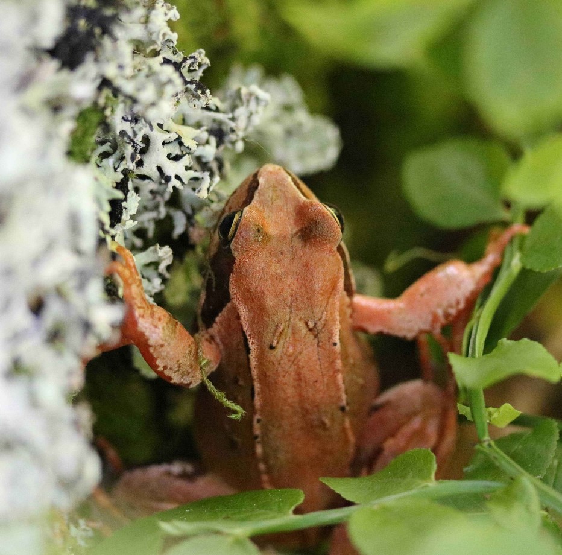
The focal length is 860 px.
Say how far the green stem at (336, 514) is from the leaf at (200, 520). approximately 1.9 centimetres
How far does the camera sit from the green stem at (336, 514)? approximately 10.4 centimetres
How much further from the camera does the spot at (559, 85) appear to be than the spot at (82, 317)? approximately 4.1 centimetres
Depth of the leaf at (200, 520) from the viewer? approximately 11.2 centimetres
Between the spot at (31, 349) and the spot at (450, 430), what's closest to the camera? the spot at (31, 349)
